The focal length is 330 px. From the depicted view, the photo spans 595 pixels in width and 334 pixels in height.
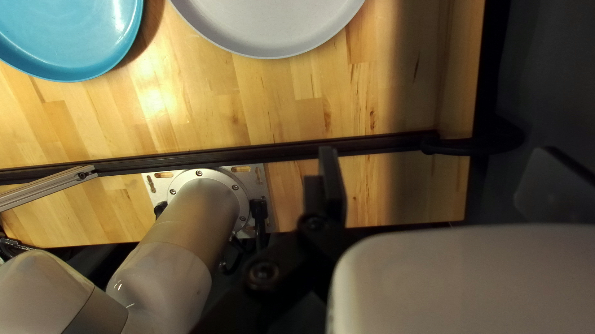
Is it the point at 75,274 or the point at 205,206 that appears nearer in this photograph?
the point at 75,274

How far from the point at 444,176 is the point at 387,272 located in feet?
1.432

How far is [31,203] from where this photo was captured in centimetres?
54.2

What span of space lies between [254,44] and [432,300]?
382mm

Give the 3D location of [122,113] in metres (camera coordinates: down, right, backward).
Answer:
(-0.072, -0.238, -0.457)

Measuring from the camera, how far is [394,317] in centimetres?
6.2

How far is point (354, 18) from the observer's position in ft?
1.249

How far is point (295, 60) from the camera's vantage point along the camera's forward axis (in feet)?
1.335

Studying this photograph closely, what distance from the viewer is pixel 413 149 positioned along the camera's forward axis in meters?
0.434

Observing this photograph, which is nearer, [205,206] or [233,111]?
[205,206]

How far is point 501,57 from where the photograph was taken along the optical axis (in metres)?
0.476

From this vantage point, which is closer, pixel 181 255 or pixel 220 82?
pixel 181 255

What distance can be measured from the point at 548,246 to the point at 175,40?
427 mm

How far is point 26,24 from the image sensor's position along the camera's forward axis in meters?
0.409

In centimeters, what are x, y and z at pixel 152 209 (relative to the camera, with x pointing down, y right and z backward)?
(7.1, -22.7, -52.8)

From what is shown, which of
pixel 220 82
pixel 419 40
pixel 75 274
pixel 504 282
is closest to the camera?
pixel 504 282

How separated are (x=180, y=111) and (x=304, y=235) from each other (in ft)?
1.296

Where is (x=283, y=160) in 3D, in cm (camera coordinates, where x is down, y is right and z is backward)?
(-0.7, -1.5, -45.9)

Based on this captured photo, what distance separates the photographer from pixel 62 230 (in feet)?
1.851

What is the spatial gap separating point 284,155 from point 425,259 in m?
0.389

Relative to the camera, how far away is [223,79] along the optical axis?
42.4 centimetres

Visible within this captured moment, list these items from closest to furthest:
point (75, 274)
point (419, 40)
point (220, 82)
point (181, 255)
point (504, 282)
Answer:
point (504, 282) < point (75, 274) < point (181, 255) < point (419, 40) < point (220, 82)

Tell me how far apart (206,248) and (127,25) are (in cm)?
28.4
